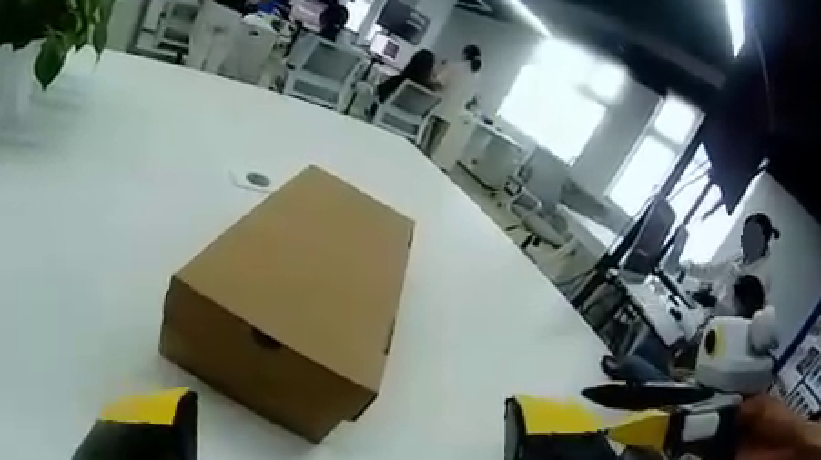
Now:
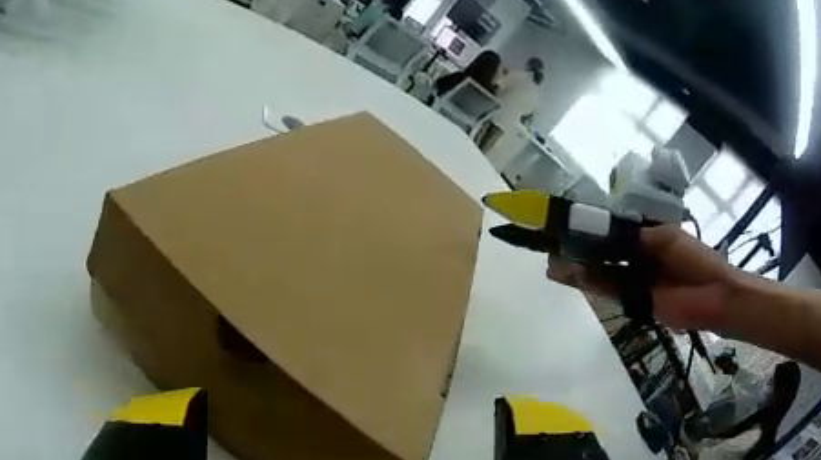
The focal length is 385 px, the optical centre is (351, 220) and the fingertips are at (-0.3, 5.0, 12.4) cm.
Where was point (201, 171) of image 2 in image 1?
[228, 247]
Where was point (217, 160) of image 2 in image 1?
[233, 235]
